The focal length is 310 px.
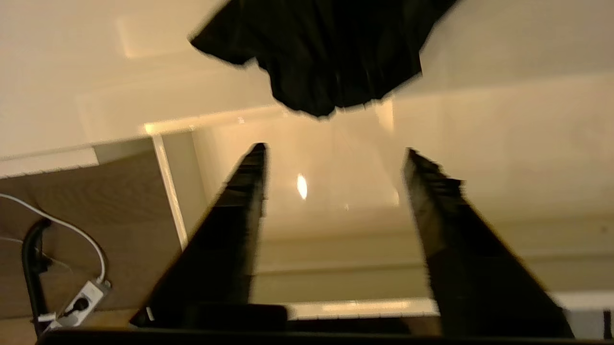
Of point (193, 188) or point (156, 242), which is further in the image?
point (156, 242)

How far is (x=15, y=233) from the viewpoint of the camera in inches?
34.45

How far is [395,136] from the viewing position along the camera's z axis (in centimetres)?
36.8

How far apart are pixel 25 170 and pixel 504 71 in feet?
1.388

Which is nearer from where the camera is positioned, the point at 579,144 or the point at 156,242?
the point at 579,144

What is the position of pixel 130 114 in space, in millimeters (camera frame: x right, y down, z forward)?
(-152, -51, 260)

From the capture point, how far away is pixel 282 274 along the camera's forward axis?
365 mm

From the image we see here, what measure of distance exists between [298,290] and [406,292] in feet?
0.368

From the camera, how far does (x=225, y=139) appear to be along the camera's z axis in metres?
0.393

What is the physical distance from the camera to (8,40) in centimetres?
25.7

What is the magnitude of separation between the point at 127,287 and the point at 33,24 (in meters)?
0.819

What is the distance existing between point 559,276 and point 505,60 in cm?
21.6

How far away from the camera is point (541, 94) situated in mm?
340

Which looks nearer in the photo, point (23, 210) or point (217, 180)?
point (217, 180)

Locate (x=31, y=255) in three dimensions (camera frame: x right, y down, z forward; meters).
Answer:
(-0.800, 0.232, 0.877)

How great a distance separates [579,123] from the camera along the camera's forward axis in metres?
0.344

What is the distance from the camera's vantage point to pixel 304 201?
1.326ft

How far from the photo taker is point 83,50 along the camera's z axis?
252 millimetres

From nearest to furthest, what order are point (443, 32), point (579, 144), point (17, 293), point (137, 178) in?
point (443, 32) → point (579, 144) → point (137, 178) → point (17, 293)

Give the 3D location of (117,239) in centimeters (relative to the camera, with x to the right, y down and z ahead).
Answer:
(-52.6, 17.9, 83.8)

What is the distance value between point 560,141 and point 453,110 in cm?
12.8

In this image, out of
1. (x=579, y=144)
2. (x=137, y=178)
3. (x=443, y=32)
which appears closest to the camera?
(x=443, y=32)

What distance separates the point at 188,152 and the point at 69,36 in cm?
17.2
